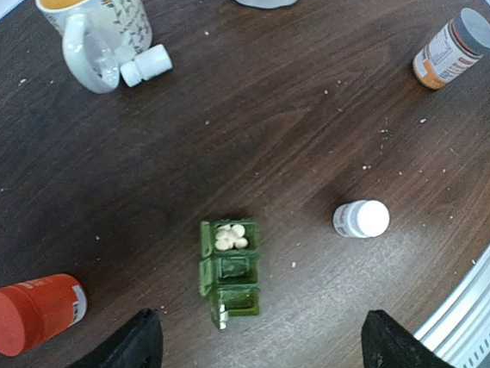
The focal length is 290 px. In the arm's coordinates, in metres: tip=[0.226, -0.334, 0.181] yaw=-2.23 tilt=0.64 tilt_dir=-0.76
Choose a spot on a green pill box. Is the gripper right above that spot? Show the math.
Green pill box: at (228, 268)
Going straight down, the gripper lands at: (249, 275)
Offset right in the image ≈ -0.019 m
Offset up in the image ≈ 0.005 m
Image right, in the arm's axes = (cos(yaw), sin(yaw)) = (cos(-2.23), sin(-2.23)) = (-0.612, -0.790)
Image up, in the arm's axes = (-sin(yaw), cos(yaw)) = (0.790, -0.612)
Move = offset right * image right + offset up * image up = -0.019 * (-0.612, -0.790) + 0.005 * (0.790, -0.612) = (0.016, 0.012) m
Goal = tip + move = (0.226, -0.334) + (0.016, 0.012) = (0.242, -0.322) m
Distance to move = sqrt(0.016^2 + 0.012^2) = 0.02000 m
Lined up (within 0.02 m)? 0.02000 >= 0.02, so no
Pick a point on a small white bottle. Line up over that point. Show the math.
Small white bottle: at (362, 218)
Going straight down, the gripper lands at: (249, 275)
Offset right in the image ≈ 0.087 m
Offset up in the image ≈ 0.047 m
Image right, in the arm's axes = (cos(yaw), sin(yaw)) = (cos(-2.23), sin(-2.23)) = (-0.612, -0.790)
Image up, in the arm's axes = (-sin(yaw), cos(yaw)) = (0.790, -0.612)
Move = offset right * image right + offset up * image up = 0.087 * (-0.612, -0.790) + 0.047 * (0.790, -0.612) = (-0.016, -0.097) m
Goal = tip + move = (0.226, -0.334) + (-0.016, -0.097) = (0.210, -0.431) m
Distance to move = sqrt((-0.016)^2 + (-0.097)^2) = 0.098 m
Already lined up (within 0.02 m)? 0.098 >= 0.02, so no
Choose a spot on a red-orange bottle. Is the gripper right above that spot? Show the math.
Red-orange bottle: at (31, 314)
Going straight down, the gripper lands at: (249, 275)
Offset right in the image ≈ -0.164 m
Offset up in the image ≈ -0.036 m
Image right, in the arm's axes = (cos(yaw), sin(yaw)) = (cos(-2.23), sin(-2.23)) = (-0.612, -0.790)
Image up, in the arm's axes = (-sin(yaw), cos(yaw)) = (0.790, -0.612)
Move = offset right * image right + offset up * image up = -0.164 * (-0.612, -0.790) + (-0.036) * (0.790, -0.612) = (0.072, 0.152) m
Goal = tip + move = (0.226, -0.334) + (0.072, 0.152) = (0.298, -0.182) m
Distance to move = sqrt(0.072^2 + 0.152^2) = 0.168 m
Lined up (within 0.02 m)? 0.168 >= 0.02, so no
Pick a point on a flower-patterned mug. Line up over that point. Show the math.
Flower-patterned mug: at (93, 10)
Going straight down, the gripper lands at: (249, 275)
Offset right in the image ≈ -0.135 m
Offset up in the image ≈ 0.202 m
Image right, in the arm's axes = (cos(yaw), sin(yaw)) = (cos(-2.23), sin(-2.23)) = (-0.612, -0.790)
Image up, in the arm's axes = (-sin(yaw), cos(yaw)) = (0.790, -0.612)
Move = offset right * image right + offset up * image up = -0.135 * (-0.612, -0.790) + 0.202 * (0.790, -0.612) = (0.242, -0.017) m
Goal = tip + move = (0.226, -0.334) + (0.242, -0.017) = (0.468, -0.351) m
Distance to move = sqrt(0.242^2 + (-0.017)^2) = 0.243 m
Already lined up (within 0.02 m)? 0.243 >= 0.02, so no
